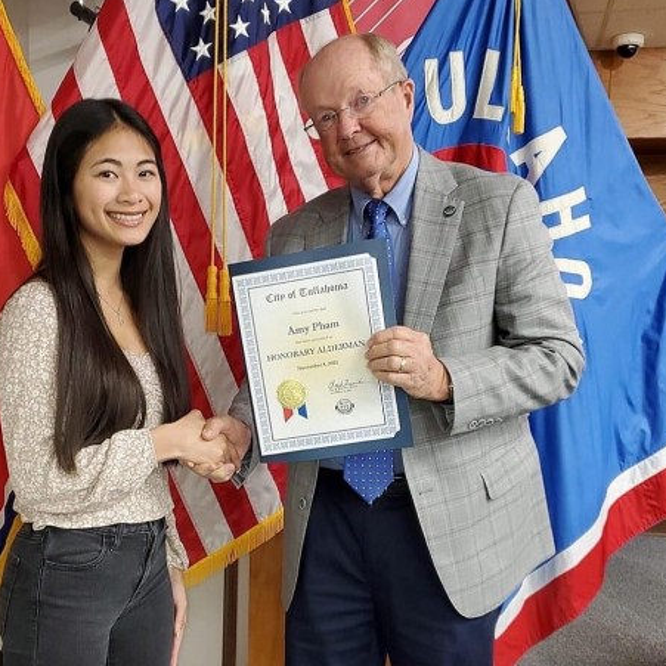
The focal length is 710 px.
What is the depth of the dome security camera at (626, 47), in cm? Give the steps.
Edges: (612, 42), (644, 42)
Physical span ≈ 13.8 cm
Span in pixels = 644 - 612 = 32 px
Depth = focal length × physical span / span in pixels = 710 × 13.8 / 32 = 306.2 cm
